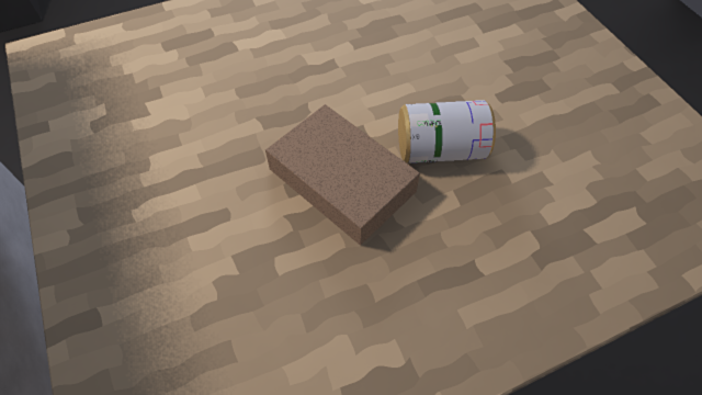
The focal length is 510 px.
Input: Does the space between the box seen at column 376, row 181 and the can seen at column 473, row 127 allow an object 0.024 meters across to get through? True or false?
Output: False.
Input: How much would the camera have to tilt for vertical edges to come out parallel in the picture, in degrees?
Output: Approximately 58°.
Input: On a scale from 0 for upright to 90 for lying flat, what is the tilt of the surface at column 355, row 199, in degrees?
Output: Approximately 90°.
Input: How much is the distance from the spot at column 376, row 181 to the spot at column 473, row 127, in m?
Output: Approximately 0.135 meters.
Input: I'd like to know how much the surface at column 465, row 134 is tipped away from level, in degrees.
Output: Approximately 46°.
